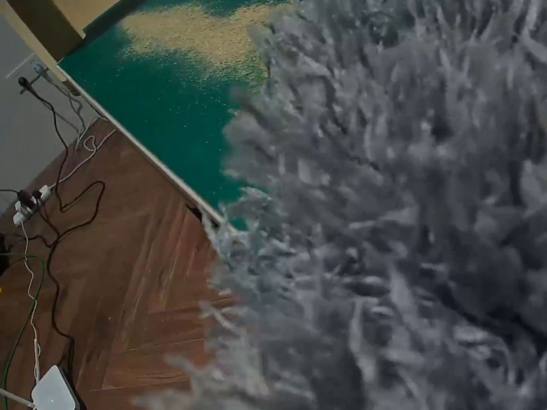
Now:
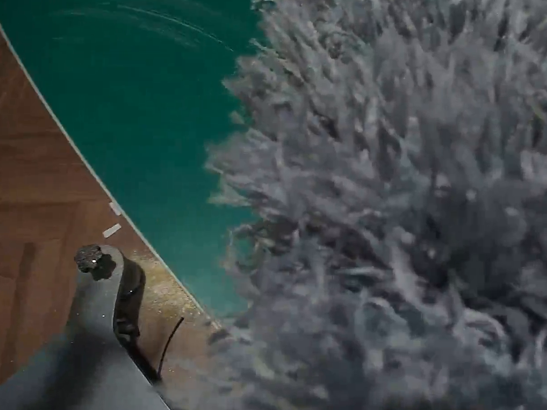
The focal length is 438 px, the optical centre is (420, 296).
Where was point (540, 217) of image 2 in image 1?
moved
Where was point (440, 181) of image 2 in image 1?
moved
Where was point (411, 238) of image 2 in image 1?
moved
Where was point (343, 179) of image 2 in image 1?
moved
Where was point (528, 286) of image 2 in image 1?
moved
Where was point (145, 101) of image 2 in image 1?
out of view
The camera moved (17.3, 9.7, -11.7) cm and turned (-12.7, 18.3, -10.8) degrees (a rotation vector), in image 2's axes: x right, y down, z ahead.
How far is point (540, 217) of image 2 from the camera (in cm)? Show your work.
In image 1: it moved, so can't triangulate
Estimated depth ≈ 7.8 cm
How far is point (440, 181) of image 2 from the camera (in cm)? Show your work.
In image 1: it moved, so can't triangulate
Estimated depth ≈ 7.9 cm
